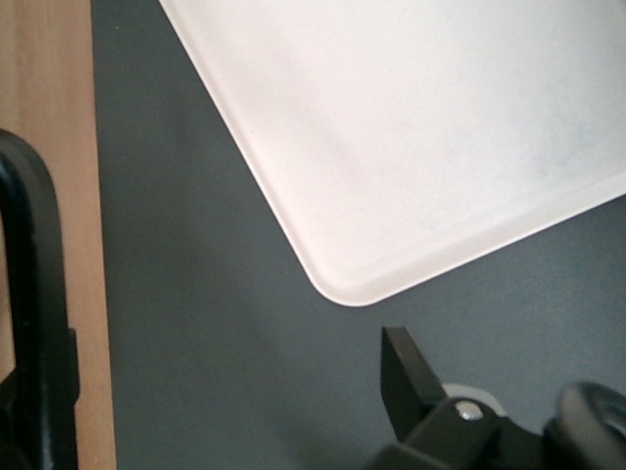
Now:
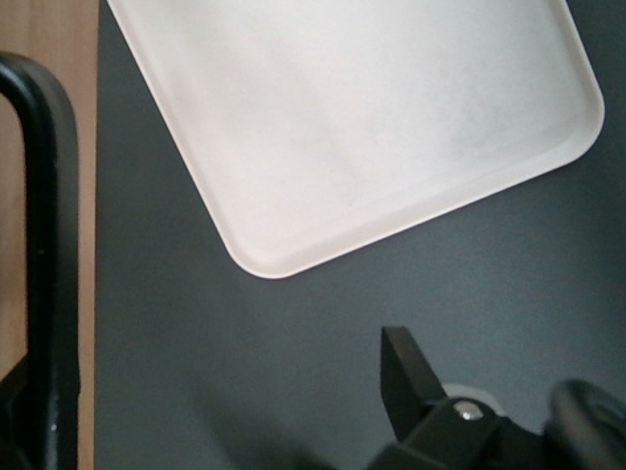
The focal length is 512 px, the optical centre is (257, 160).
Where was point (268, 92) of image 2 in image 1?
[344, 120]
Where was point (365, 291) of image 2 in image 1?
[450, 315]
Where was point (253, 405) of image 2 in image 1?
[338, 432]
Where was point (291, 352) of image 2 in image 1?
[376, 378]
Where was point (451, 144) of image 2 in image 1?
[534, 164]
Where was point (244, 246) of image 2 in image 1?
[325, 275]
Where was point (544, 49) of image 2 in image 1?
out of view
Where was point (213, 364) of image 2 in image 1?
[296, 392]
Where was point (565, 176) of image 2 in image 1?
out of view
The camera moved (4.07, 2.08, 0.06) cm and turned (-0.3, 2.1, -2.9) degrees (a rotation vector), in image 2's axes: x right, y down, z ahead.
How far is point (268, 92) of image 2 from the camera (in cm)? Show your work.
Match in image 1: (344, 120)
Lens distortion: small
With the camera's turn undone = (344, 120) rotated by (0.3, -2.1, 2.9) degrees = (327, 121)
Parallax in x = 327 − 268 = 59 px
Pixels from centre = 327 − 257 = 70 px
Depth = (focal length × move right − pixels from centre × move ahead) / parallax = (512 × 4.07 − 70 × 0.06) / 59 = (2083.84 − 4.2) / 59 = 2079.64 / 59 = 35.2 cm
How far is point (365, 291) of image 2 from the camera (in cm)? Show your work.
Match in image 1: (450, 315)
Lens distortion: small
With the camera's turn undone = (450, 315) rotated by (0.3, -2.1, 2.9) degrees = (421, 319)
Parallax in x = 421 − 365 = 56 px
Pixels from centre = 421 − 257 = 164 px
Depth = (focal length × move right − pixels from centre × move ahead) / parallax = (512 × 4.07 − 164 × 0.06) / 56 = (2083.84 − 9.84) / 56 = 2074 / 56 = 37.0 cm
